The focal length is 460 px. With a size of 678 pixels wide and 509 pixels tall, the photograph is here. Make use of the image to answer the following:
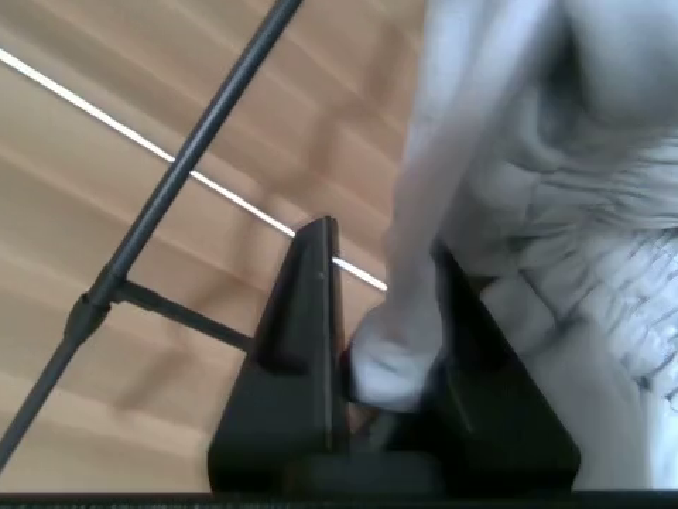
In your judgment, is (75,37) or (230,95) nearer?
(230,95)

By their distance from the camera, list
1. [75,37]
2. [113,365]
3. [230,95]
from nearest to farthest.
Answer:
[230,95], [75,37], [113,365]

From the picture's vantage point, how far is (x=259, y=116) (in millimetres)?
704

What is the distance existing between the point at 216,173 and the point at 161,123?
0.098 m

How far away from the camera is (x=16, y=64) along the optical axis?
0.523 metres

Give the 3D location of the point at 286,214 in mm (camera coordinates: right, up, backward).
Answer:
(-87, 65, -733)

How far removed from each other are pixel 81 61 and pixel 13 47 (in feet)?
0.233

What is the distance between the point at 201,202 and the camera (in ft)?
2.231

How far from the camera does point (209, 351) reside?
0.794m

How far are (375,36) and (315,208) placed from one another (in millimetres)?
288

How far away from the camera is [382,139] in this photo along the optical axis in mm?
794

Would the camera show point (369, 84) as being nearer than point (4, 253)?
No

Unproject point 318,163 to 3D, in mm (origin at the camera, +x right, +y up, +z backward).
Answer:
(-37, 154, -776)

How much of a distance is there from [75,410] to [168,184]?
511 mm

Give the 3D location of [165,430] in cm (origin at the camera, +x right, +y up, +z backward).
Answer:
(-31.1, -31.4, -81.1)

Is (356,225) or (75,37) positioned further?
(356,225)

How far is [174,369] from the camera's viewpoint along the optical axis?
783 mm

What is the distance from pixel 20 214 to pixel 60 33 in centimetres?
24.0

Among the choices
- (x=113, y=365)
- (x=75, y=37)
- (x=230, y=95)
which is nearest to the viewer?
(x=230, y=95)

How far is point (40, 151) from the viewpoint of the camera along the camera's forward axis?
1.981 feet

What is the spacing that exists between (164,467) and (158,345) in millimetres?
286

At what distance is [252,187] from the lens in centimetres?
69.5

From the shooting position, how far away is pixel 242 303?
804 millimetres
